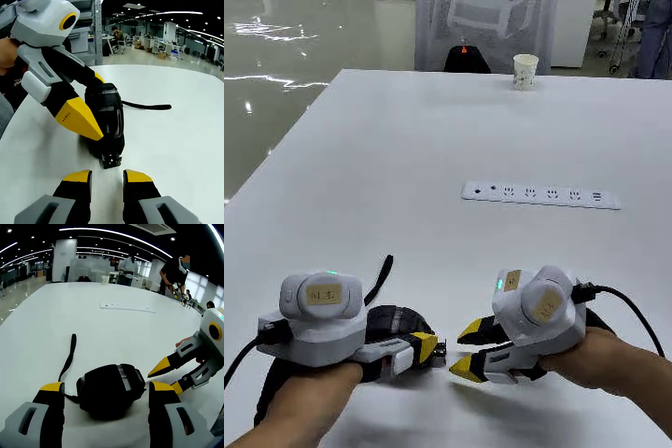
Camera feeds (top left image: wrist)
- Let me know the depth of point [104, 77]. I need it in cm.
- About 39.4 centimetres from the camera.
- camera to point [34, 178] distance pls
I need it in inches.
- Maybe 4.8 inches.
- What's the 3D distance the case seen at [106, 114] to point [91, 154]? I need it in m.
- I'd say 0.077 metres.
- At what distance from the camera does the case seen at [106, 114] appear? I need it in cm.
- It's 12.7 centimetres away.
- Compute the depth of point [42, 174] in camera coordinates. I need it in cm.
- Roughly 13.0 centimetres from the viewpoint.
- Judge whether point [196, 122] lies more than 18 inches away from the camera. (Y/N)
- N
